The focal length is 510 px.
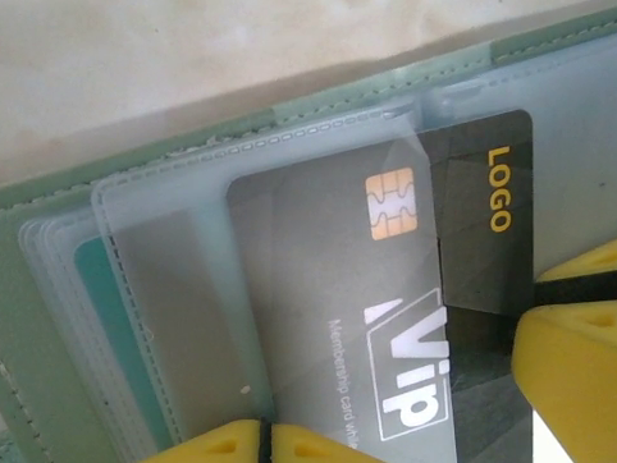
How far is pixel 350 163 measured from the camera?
83 millimetres

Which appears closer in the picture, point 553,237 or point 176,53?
point 176,53

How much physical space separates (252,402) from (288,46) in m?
0.06

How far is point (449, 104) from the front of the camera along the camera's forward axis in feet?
0.29

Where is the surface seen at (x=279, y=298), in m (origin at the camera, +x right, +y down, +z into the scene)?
(-0.005, 0.011, 0.084)

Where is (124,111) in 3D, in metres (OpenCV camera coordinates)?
(-0.029, -0.019, 0.079)

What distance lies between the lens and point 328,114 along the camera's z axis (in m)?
0.08

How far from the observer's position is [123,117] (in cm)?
7.9

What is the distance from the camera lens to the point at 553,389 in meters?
0.09

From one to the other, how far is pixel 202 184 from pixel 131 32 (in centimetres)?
2.6

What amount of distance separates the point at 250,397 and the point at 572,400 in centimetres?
5.3

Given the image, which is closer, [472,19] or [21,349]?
[21,349]

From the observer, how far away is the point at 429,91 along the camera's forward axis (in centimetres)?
8.7

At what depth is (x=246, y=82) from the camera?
84 millimetres

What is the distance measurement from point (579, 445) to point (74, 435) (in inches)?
3.30

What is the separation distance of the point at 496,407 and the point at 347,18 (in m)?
0.08

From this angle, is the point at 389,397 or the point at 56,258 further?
the point at 389,397

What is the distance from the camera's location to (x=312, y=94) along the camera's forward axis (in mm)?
88

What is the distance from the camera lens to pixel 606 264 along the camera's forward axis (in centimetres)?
10.0

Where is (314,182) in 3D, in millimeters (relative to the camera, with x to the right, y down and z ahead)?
(1, -8, 82)
